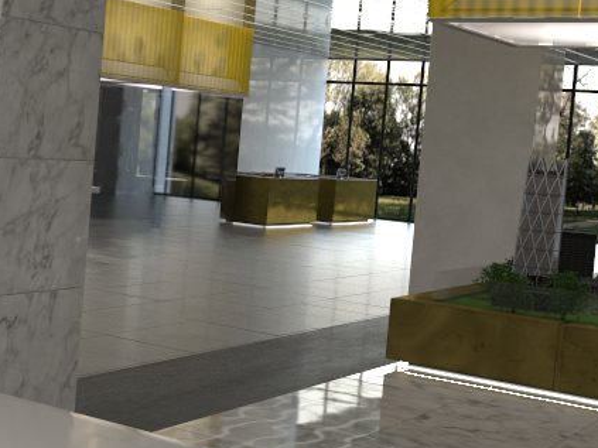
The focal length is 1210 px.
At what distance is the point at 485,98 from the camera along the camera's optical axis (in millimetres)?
21232

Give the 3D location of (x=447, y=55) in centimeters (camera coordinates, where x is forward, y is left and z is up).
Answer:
(2143, -222, 271)

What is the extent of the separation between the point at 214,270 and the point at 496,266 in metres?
8.39

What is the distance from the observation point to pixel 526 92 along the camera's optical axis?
21009 mm

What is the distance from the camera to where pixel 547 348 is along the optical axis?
15.4m

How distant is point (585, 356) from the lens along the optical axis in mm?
15221

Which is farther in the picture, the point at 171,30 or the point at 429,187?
the point at 171,30

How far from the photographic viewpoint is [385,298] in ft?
76.2

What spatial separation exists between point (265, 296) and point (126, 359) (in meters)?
7.59

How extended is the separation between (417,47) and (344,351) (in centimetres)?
2640

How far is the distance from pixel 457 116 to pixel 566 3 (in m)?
6.60

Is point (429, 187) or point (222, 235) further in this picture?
point (222, 235)

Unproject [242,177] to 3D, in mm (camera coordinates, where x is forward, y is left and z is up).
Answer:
(38908, 1653, 1413)

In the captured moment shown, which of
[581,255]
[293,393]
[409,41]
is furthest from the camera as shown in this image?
[409,41]

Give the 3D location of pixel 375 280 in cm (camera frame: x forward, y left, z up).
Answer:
(2624, -137, -111)

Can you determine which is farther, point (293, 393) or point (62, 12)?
point (293, 393)

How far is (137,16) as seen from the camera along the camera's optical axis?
31.2 metres

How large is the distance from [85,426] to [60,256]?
134 inches

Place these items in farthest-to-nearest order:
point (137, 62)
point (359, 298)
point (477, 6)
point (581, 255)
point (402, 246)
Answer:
1. point (402, 246)
2. point (137, 62)
3. point (359, 298)
4. point (581, 255)
5. point (477, 6)

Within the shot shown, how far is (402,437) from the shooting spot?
1225 cm

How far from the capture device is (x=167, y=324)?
17.2 m

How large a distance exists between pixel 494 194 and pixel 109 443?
16.0 m

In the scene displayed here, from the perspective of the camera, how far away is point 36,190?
8.89 m
